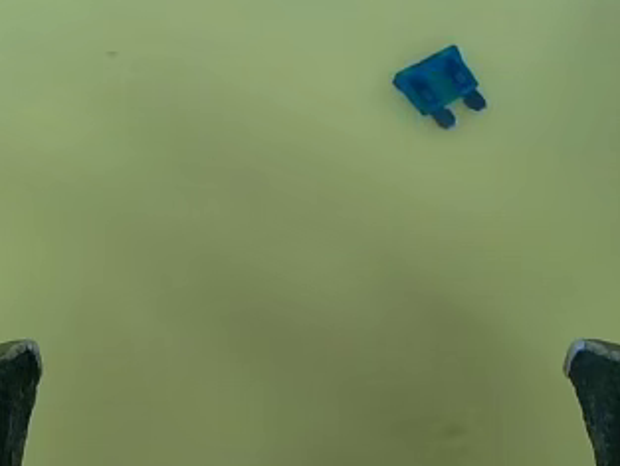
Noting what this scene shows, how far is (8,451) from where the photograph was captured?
0.088m

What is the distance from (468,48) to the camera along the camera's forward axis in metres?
0.210

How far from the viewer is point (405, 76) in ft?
0.645

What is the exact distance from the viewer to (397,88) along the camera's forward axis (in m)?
0.201

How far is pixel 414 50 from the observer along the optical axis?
209mm

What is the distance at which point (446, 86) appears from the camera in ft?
0.646
